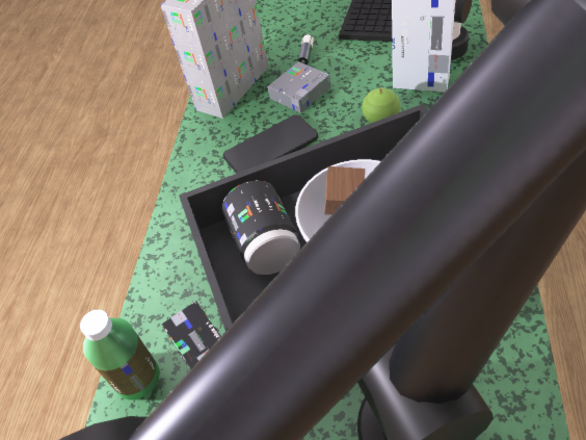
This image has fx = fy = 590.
The box at x=299, y=86 and the phone at x=271, y=144 sit about 0.125 meters from each other.
In the depth comparison of point x=583, y=65 and the box at x=299, y=86, the closer one is point x=583, y=65.
Taking point x=244, y=231 as the reference, the phone at x=271, y=144 is farther away by 0.193 meters.
In this photo, of point x=368, y=208 and point x=47, y=123, the more distant one is point x=47, y=123.
Straight-line distance, point x=277, y=99 to point x=368, y=208: 0.763 meters.
Point x=282, y=34 lies at a distance from point x=583, y=65 of about 0.959 meters.
